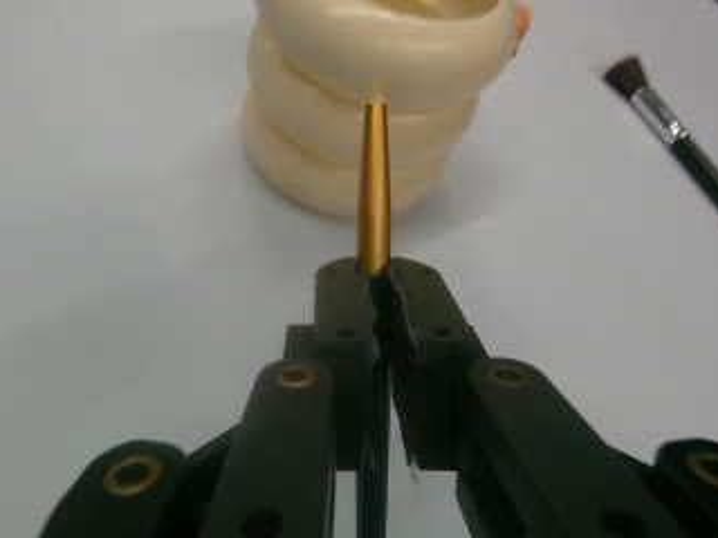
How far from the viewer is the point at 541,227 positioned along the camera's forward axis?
0.265 metres

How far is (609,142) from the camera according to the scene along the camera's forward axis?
322 mm

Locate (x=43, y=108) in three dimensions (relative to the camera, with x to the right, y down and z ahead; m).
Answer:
(-0.148, -0.076, 0.218)

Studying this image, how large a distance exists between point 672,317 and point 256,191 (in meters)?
0.217

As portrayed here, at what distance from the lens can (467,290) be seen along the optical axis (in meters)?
0.230

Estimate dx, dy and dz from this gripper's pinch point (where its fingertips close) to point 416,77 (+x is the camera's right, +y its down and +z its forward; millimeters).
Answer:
(17, -72, 50)

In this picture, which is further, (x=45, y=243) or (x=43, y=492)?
(x=45, y=243)

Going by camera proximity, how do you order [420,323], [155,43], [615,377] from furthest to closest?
1. [155,43]
2. [615,377]
3. [420,323]

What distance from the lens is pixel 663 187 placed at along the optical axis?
1.023 feet

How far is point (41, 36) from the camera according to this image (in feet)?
0.792

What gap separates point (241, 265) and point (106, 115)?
0.104 m

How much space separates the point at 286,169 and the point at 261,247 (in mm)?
36

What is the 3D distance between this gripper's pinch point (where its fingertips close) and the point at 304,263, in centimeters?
10.3

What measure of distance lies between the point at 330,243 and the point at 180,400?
9.4cm

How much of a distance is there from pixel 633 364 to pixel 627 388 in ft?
0.048

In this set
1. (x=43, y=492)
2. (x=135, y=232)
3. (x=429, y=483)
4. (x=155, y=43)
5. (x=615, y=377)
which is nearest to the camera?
(x=43, y=492)

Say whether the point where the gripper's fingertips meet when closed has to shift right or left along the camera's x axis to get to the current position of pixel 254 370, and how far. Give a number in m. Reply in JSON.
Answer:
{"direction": "left", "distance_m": 0.042}

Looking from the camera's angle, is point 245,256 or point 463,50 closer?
point 463,50

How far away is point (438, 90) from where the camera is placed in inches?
6.70

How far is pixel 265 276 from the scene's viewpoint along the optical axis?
20.4 centimetres

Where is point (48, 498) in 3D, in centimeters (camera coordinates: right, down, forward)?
(-9.6, 7.1, 14.4)

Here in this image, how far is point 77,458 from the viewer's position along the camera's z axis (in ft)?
0.497

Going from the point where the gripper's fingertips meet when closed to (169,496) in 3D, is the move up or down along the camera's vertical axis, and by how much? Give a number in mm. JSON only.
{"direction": "down", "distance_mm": 17}

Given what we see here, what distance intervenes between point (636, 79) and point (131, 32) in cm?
33.0

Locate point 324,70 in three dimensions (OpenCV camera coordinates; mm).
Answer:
(-12, -68, 166)

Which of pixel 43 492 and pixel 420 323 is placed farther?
pixel 43 492

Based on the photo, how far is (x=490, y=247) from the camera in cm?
24.7
